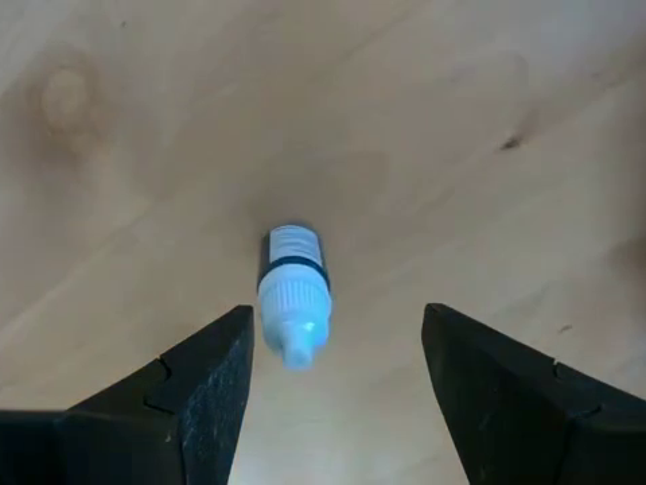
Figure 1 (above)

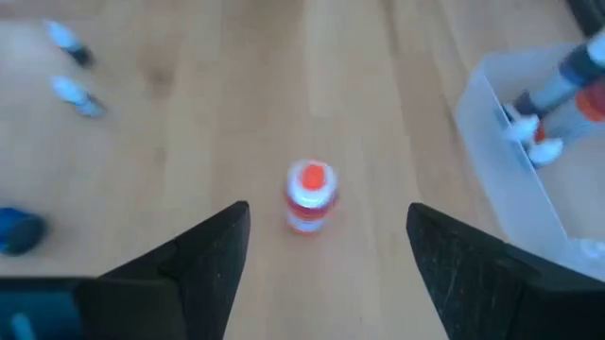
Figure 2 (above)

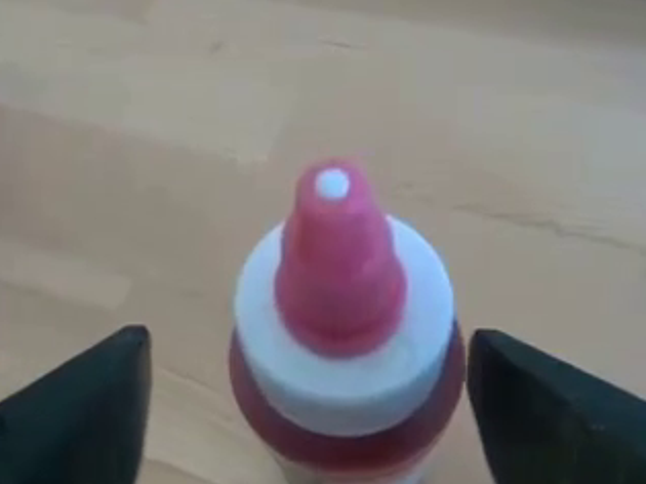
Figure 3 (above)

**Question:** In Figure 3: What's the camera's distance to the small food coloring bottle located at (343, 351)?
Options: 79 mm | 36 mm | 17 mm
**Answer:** 79 mm

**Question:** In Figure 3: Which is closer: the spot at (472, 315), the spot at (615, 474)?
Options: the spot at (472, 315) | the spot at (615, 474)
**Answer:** the spot at (615, 474)

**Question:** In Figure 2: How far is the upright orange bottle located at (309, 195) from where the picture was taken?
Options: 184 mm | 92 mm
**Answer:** 184 mm

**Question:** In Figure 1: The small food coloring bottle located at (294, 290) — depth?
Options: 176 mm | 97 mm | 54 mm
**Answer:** 97 mm

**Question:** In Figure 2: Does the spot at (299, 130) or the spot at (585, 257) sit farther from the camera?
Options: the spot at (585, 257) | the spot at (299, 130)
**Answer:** the spot at (299, 130)

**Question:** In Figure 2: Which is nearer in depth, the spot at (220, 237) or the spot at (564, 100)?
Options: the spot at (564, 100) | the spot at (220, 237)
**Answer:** the spot at (220, 237)

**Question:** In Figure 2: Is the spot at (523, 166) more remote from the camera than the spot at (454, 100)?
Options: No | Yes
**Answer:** No

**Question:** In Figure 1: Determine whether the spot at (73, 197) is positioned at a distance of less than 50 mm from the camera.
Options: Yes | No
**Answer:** No

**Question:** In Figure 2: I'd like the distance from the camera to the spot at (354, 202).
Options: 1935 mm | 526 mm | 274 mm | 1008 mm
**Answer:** 274 mm

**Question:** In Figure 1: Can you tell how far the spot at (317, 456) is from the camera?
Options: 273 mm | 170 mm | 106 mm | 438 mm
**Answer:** 170 mm

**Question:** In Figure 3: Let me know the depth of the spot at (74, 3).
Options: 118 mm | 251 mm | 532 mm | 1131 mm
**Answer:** 251 mm

